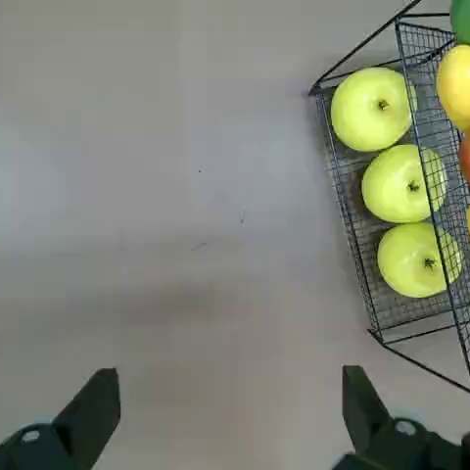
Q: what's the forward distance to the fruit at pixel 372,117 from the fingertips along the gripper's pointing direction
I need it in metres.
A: 0.359m
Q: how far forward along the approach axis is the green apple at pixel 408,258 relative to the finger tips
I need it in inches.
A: 14.5in
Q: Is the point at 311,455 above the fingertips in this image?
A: No
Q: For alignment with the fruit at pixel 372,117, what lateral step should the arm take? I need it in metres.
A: Right 0.160m
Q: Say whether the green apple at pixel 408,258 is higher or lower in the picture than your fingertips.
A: Higher
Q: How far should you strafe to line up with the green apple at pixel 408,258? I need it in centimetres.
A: Right 22.0cm
